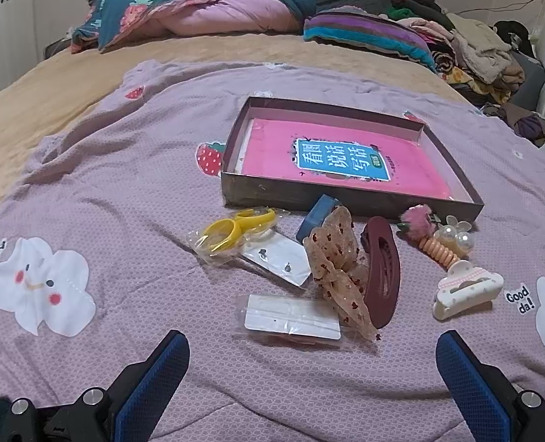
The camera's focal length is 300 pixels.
Between the surface at column 429, row 17 and the surface at column 87, row 61, the one lying at greater depth is the surface at column 429, row 17.
Along the camera's viewing axis, the surface at column 522, row 258 is 28 centimeters out.
Of the surface at column 400, row 377 and the surface at column 329, row 198, the shallower in depth is the surface at column 400, row 377.
The camera is separated from the surface at column 432, row 128 by 52 centimeters.
From the viewpoint of this photo, the surface at column 217, row 54 is 83 centimeters away.
